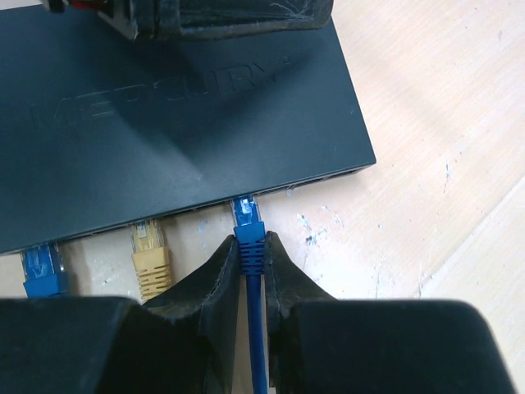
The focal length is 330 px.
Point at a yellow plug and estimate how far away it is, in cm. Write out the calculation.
Position in the image: (150, 252)
Edge pixels: (133, 263), (167, 255)
Span in the image = √((167 − 133)² + (263 − 255)²) = 35 px
Real span ≈ 1.4 cm
Depth = focal length × real span / span in the image = 330 × 1.4 / 35 = 13.2 cm
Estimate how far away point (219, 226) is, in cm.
15.4
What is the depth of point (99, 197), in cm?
12.8
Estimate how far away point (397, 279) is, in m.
0.157
